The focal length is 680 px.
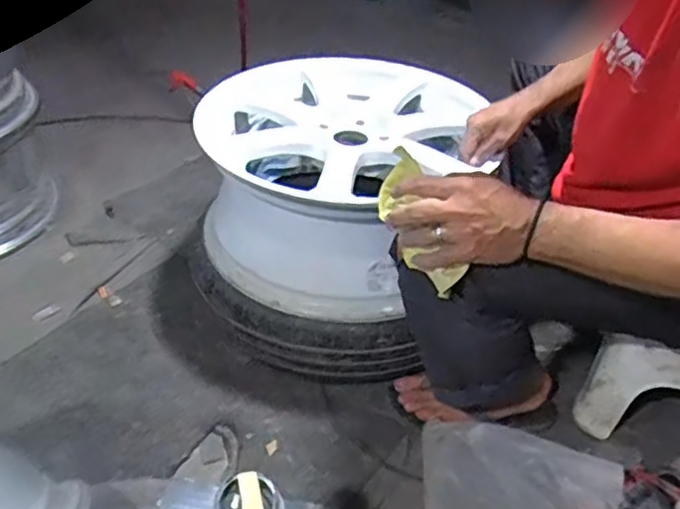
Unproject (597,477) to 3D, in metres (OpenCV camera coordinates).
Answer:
(0.305, 0.264, 0.804)

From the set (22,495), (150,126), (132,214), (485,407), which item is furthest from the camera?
(150,126)

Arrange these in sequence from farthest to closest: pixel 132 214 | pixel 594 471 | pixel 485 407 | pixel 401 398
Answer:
pixel 132 214 > pixel 401 398 > pixel 485 407 > pixel 594 471

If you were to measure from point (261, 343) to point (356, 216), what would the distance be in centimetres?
27.7

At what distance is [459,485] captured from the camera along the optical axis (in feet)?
2.738

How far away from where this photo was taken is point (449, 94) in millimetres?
1158

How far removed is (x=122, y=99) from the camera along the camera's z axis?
6.357ft

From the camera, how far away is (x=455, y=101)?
3.712 feet

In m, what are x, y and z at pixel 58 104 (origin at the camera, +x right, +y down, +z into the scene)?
(-0.810, -0.430, 1.952)

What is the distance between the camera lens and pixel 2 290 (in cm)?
123.2

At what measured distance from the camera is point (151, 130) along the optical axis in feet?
5.893

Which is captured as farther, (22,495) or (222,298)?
(222,298)

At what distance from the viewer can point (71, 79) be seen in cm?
203.6

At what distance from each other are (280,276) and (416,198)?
0.358 metres

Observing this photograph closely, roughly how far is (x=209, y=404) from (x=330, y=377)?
0.191 meters

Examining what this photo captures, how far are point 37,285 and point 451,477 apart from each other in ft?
2.739

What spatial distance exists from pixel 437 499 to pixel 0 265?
0.934 meters

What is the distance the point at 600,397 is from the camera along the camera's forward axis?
1.003 m

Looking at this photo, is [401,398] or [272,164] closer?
[401,398]

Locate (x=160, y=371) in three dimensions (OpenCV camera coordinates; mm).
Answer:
(-289, 188, 1092)

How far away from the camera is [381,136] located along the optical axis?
3.537 ft

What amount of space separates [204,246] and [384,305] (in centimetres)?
32.1

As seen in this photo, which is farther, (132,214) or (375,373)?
(132,214)
